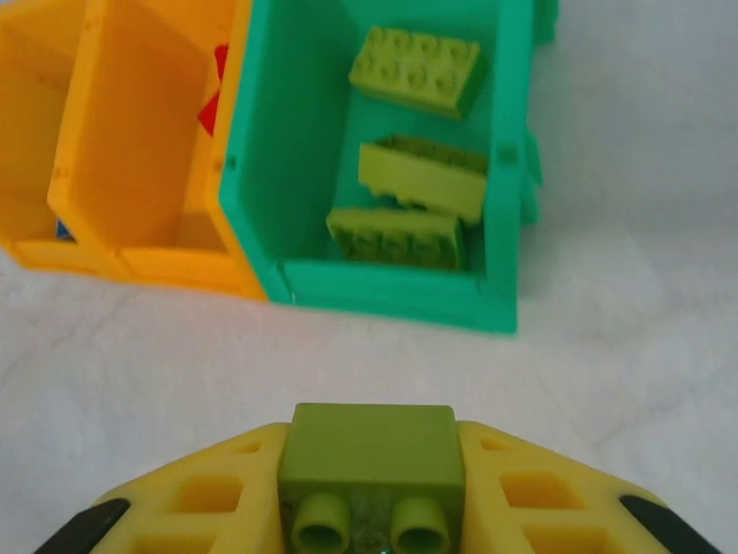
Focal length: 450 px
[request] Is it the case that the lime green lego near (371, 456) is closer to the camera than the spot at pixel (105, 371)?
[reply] Yes.
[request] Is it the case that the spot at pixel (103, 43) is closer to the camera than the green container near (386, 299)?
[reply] No.
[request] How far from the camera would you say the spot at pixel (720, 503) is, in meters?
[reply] 0.167 meters.
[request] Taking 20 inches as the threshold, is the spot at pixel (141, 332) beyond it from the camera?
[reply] No.
